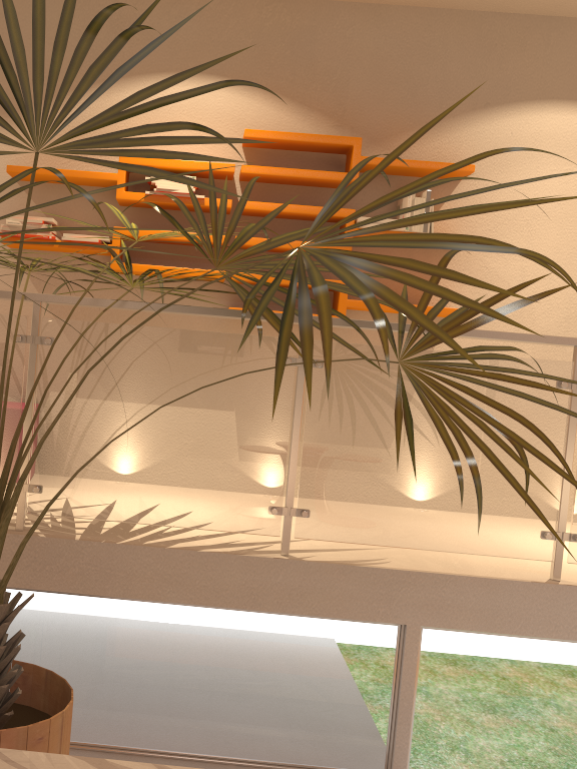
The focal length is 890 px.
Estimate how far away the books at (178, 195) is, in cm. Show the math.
Edge pixels: (145, 195), (204, 196)
Physical span ≈ 30.4 cm
Span in the image = sqrt((204 - 145)^2 + (196 - 195)^2) = 59 px
Depth = focal length * physical span / span in the image = 890 * 30.4 / 59 = 458.6 cm
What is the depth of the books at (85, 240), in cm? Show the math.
Edge pixels: (62, 237), (107, 241)
Physical span ≈ 23.3 cm
Span in the image = sqrt((107 - 62)^2 + (241 - 237)^2) = 45 px
Depth = focal length * physical span / span in the image = 890 * 23.3 / 45 = 460.8 cm
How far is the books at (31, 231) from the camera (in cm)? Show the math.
Edge pixels: (0, 230), (56, 233)
Physical span ≈ 28.8 cm
Span in the image = sqrt((56 - 0)^2 + (233 - 230)^2) = 56 px
Depth = focal length * physical span / span in the image = 890 * 28.8 / 56 = 457.7 cm
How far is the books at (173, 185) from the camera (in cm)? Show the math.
Edge pixels: (151, 181), (196, 187)
Physical span ≈ 23.4 cm
Span in the image = sqrt((196 - 151)^2 + (187 - 181)^2) = 45 px
Depth = focal length * physical span / span in the image = 890 * 23.4 / 45 = 462.8 cm
